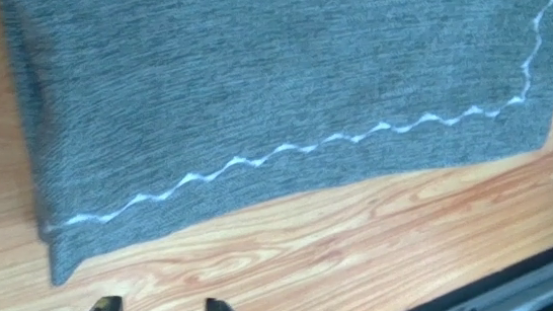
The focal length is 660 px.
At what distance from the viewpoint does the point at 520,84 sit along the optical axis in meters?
0.325

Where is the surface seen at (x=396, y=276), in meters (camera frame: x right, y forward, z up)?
(0.060, 0.345, -0.062)

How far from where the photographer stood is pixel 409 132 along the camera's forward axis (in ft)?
0.993

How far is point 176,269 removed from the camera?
0.262 meters

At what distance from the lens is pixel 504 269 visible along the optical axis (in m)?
0.402

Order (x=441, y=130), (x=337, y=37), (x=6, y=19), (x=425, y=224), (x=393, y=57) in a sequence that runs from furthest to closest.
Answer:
(x=425, y=224) > (x=441, y=130) > (x=393, y=57) > (x=337, y=37) > (x=6, y=19)

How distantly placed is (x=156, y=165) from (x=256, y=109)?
0.147 feet

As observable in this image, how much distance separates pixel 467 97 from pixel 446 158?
29 millimetres

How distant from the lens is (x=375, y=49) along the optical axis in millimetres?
272

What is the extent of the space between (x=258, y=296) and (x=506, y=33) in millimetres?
156

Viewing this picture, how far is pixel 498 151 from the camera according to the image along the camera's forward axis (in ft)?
1.113

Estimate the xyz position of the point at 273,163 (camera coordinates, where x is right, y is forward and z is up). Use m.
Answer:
(-0.002, 0.264, -0.004)

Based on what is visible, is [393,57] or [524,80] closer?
[393,57]

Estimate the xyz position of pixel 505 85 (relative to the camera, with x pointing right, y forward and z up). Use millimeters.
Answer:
(101, 322, 30)

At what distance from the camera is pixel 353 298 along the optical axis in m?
0.335

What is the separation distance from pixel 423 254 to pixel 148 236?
166mm

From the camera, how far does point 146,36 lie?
0.700 ft

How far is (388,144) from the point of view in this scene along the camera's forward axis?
298mm

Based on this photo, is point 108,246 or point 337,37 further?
point 337,37

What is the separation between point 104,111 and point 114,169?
0.070 feet

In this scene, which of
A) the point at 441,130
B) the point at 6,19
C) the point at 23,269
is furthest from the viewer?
the point at 441,130

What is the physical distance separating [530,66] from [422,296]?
12.8 cm

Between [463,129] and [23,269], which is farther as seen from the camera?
[463,129]
